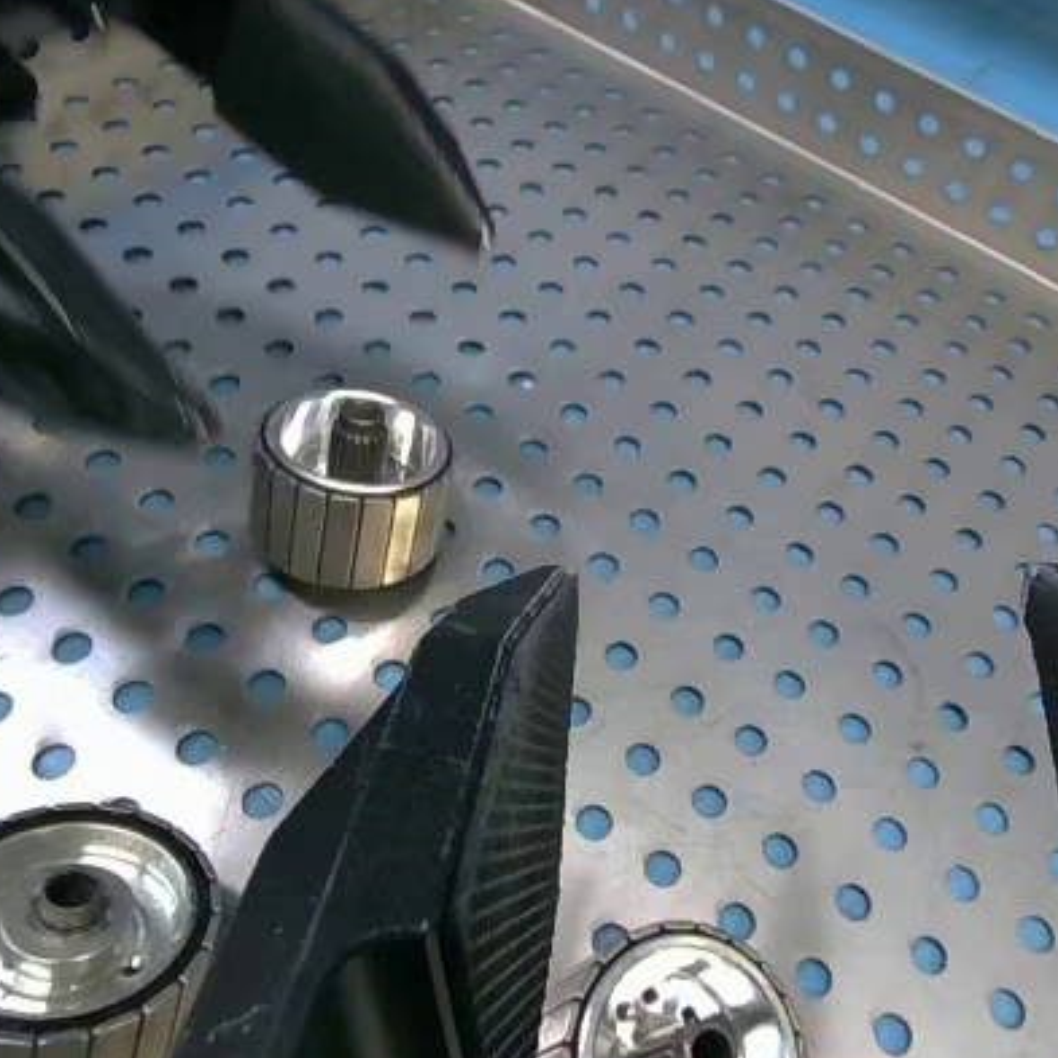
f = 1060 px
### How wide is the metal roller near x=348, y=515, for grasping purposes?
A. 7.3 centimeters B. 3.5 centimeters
B. 3.5 centimeters

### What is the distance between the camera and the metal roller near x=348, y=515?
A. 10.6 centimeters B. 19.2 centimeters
B. 19.2 centimeters

